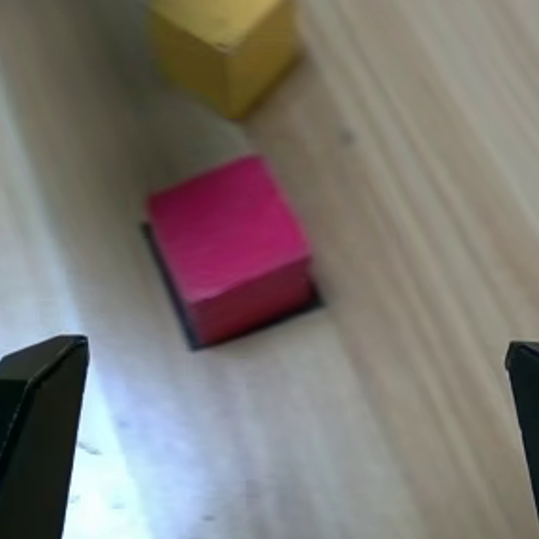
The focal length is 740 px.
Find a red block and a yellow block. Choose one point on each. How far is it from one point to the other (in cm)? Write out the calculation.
Red block: at (231, 245), depth ~ 22.7 cm
Yellow block: at (222, 14), depth ~ 25.8 cm
Difference in the image plane ~ 8.4 cm
Depth difference = 25.8 - 22.7 = 3.1 cm
Distance = sqrt(difference in the image plane**2 + depth difference**2) = sqrt(8.4**2 + 3.1**2) = 9.0 cm
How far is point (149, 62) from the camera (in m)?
0.299
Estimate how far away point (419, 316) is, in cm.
25.3
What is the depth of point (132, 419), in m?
0.245
